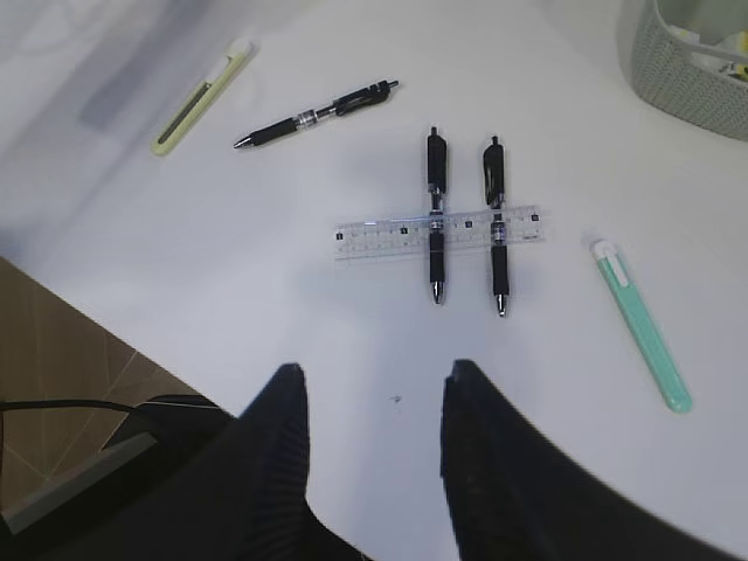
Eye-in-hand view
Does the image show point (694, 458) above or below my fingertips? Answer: In the image, point (694, 458) is below the fingertips.
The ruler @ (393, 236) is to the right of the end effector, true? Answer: yes
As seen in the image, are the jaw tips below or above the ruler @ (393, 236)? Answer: In the image, the jaw tips are below the ruler @ (393, 236).
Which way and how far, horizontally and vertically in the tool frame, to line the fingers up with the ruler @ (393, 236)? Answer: Go 24 millimetres to the right and 96 millimetres down.
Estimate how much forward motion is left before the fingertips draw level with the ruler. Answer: 314 millimetres in the pointing direction.
